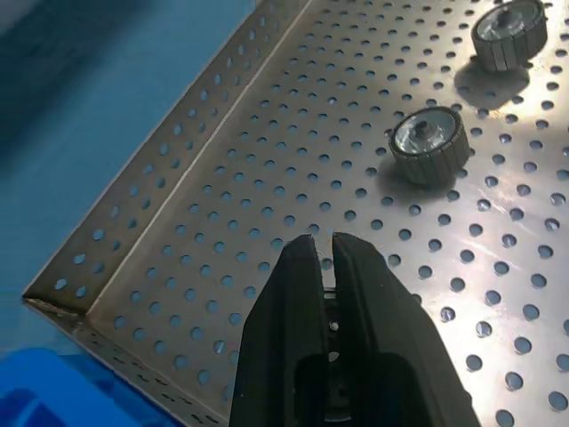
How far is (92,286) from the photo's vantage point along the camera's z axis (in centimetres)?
19.2

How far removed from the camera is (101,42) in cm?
31.2

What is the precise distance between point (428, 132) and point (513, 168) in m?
0.049

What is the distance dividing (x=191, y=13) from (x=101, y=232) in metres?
0.214

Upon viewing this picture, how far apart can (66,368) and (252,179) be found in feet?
0.423

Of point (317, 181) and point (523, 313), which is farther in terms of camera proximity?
point (317, 181)

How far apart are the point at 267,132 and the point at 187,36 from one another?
0.133 m

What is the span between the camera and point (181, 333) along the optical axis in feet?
0.580

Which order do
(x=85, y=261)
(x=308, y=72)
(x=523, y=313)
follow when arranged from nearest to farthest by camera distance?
(x=523, y=313), (x=85, y=261), (x=308, y=72)

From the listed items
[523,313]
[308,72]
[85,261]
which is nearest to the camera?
[523,313]

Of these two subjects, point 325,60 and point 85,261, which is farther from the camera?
point 325,60

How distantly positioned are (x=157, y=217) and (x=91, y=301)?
5.9cm

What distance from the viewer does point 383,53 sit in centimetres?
22.9

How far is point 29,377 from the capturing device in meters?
0.120

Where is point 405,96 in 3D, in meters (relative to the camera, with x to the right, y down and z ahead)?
(0.074, -0.071, 0.212)

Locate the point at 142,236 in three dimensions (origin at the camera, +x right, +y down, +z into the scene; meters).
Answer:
(-0.084, 0.013, 0.208)

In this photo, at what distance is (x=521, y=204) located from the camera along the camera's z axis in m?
0.166

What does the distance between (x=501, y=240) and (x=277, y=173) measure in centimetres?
12.0

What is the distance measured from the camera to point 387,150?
0.643 feet

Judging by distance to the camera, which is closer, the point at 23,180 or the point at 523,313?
the point at 523,313

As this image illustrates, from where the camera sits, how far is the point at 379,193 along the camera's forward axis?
0.186 m

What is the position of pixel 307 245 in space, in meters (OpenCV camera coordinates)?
(0.006, 0.008, 0.092)

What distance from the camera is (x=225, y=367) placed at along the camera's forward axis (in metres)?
0.165
